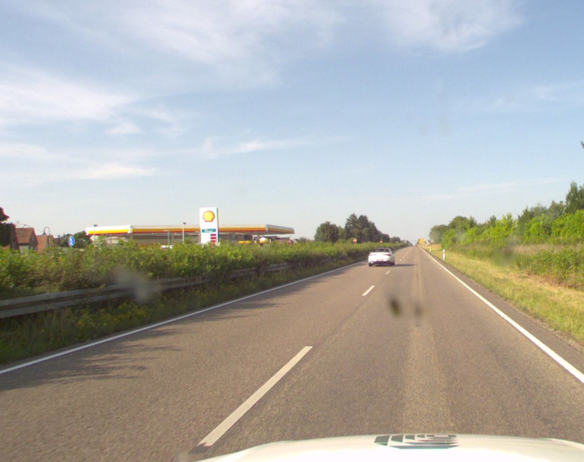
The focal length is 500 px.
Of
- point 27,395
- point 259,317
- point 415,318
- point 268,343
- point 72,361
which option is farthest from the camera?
point 259,317

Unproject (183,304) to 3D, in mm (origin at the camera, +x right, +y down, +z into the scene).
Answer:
(-2555, 1848, 13728)

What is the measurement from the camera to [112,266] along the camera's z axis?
11.9m

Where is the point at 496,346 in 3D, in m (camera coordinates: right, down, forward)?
(3.11, 1.73, 7.09)

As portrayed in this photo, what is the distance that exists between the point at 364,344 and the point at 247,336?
2.26 meters

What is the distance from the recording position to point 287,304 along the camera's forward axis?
1406 centimetres

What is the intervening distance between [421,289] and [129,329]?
986 centimetres

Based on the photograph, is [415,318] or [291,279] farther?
[291,279]

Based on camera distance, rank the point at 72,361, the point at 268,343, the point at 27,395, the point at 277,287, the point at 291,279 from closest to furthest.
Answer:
the point at 27,395 < the point at 72,361 < the point at 268,343 < the point at 277,287 < the point at 291,279

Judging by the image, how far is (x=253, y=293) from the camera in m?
18.2

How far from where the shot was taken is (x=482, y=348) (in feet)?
22.7

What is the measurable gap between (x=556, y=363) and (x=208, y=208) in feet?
197

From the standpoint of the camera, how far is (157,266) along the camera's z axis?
42.5ft

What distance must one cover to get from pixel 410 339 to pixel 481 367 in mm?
2283

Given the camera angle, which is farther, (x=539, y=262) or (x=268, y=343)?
(x=539, y=262)

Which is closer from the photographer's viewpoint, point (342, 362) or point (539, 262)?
point (342, 362)

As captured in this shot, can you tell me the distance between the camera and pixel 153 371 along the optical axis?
6.79m

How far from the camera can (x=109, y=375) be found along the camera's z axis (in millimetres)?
6785

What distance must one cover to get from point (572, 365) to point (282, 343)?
4384mm

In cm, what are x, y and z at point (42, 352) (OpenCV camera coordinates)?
(-363, 185, 870)

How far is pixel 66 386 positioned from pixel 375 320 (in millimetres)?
5783

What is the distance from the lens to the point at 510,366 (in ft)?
19.0

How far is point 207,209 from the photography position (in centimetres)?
6424
